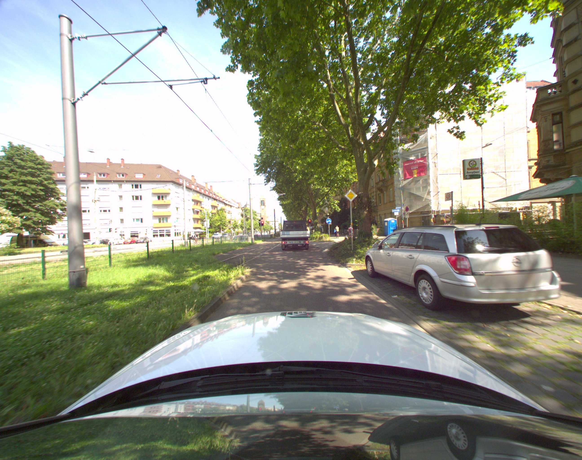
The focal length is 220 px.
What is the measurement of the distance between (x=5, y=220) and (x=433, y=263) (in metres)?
41.8

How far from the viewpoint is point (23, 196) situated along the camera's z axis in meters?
32.7

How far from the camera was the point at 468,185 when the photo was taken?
25.9 meters

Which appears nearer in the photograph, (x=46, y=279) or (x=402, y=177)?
(x=46, y=279)

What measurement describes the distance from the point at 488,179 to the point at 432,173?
25.8 ft

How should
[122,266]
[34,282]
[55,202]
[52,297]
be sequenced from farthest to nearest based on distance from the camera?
[55,202] → [122,266] → [34,282] → [52,297]

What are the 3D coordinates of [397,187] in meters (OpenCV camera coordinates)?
(12.74, -5.00, 26.94)

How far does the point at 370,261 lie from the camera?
21.1 feet

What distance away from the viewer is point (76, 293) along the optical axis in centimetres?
528

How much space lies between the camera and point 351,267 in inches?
324

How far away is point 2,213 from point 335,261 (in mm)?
39254

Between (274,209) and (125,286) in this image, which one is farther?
(274,209)

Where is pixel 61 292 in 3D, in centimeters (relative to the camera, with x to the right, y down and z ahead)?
(-577, 156, 536)

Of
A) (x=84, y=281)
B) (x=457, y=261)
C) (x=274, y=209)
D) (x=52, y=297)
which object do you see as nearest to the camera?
(x=457, y=261)

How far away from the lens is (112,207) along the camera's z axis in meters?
53.4

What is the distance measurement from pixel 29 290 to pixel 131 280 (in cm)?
248

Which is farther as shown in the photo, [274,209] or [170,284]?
[274,209]

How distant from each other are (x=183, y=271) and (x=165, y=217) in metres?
56.1

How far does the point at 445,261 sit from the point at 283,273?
4970 millimetres

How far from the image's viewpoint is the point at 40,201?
34183mm

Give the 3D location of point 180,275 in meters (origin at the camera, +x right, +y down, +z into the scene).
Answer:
(-3.79, 1.53, 7.18)

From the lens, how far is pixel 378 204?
127 feet

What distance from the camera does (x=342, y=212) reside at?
4605 centimetres
